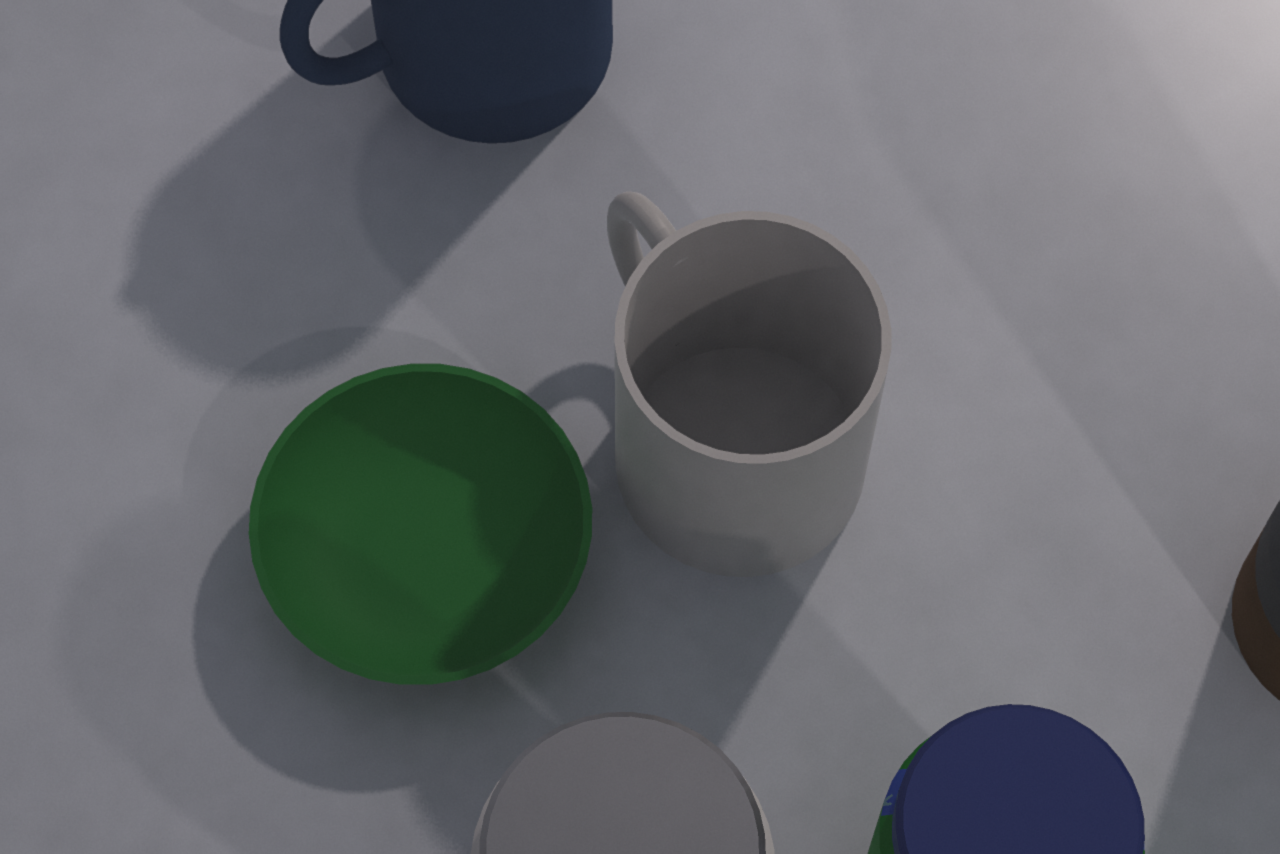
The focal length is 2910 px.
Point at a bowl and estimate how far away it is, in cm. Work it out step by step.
Pixel: (420, 524)
Endpoints: (249, 524), (591, 524)
Size in pixels = 591 - 249 = 342 px
Physical size ≈ 11.3 cm
Depth = focal length * physical size / size in pixels = 2910 * 11.3 / 342 = 96.1 cm
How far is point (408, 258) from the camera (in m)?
1.028
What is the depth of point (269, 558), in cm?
96.2
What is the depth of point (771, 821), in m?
0.951
